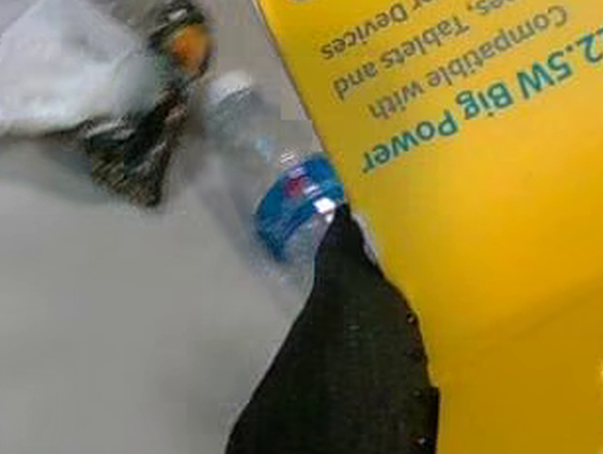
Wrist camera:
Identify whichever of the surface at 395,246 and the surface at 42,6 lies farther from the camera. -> the surface at 42,6
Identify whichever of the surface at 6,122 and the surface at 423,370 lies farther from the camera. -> the surface at 6,122
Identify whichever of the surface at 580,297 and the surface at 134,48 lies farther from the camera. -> the surface at 134,48
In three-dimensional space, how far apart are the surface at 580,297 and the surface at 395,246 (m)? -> 0.019 m
